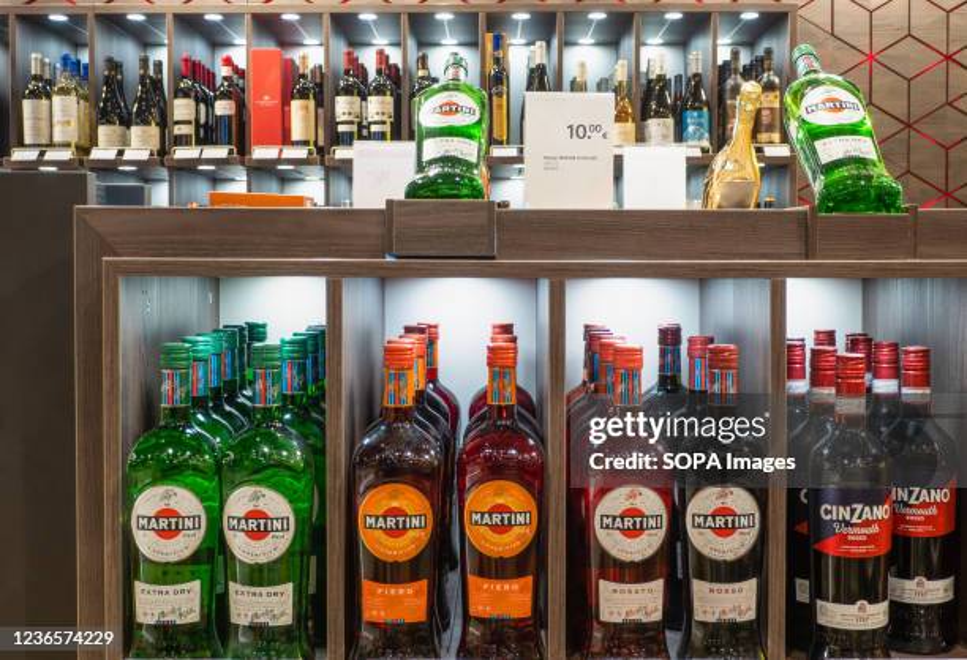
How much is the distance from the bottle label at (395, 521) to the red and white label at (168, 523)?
Somewhere around 0.22m.
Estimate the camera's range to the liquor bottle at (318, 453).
Depth: 1.50m.
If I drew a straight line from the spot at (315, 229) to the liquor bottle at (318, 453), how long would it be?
approx 0.27m
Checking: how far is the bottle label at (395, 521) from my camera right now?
Close to 1.35m.
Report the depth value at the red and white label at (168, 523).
Approximately 1.35m.
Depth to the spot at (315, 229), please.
The depth is 1.37m.
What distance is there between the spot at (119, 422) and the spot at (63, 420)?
Around 0.15m.
